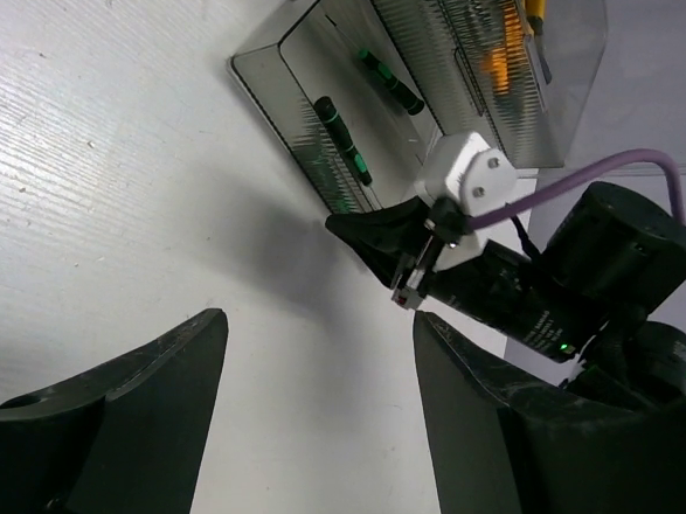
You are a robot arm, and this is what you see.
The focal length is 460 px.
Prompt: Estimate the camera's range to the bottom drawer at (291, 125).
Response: 0.34 m

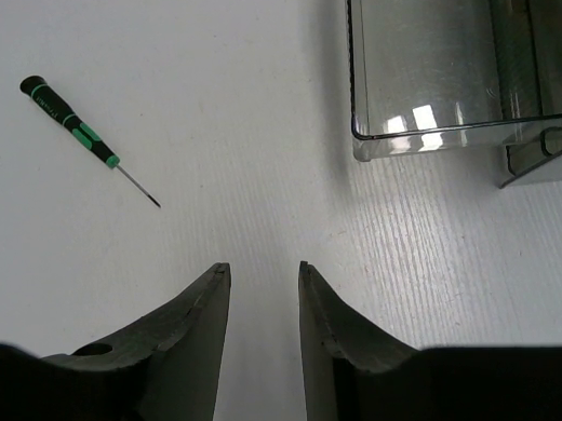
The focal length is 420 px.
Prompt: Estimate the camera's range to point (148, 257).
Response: 0.31 m

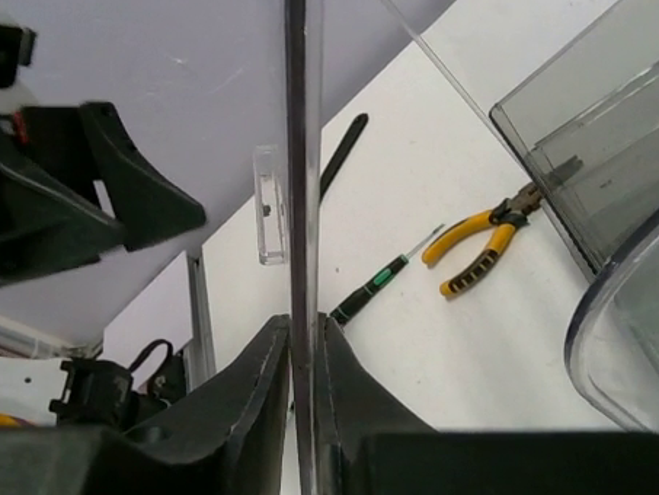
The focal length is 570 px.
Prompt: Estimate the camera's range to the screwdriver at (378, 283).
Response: 0.58 m

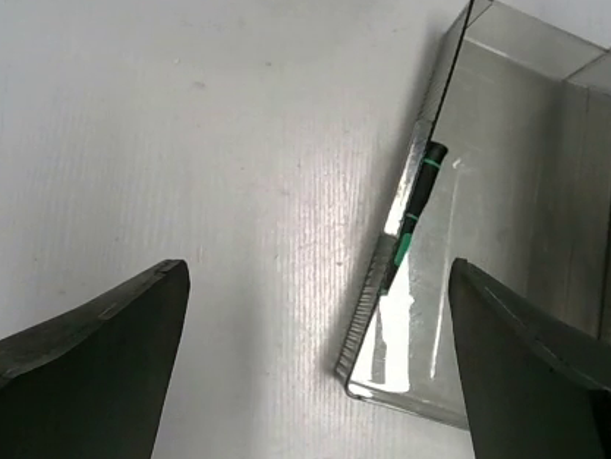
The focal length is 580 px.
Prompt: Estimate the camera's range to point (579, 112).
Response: 0.38 m

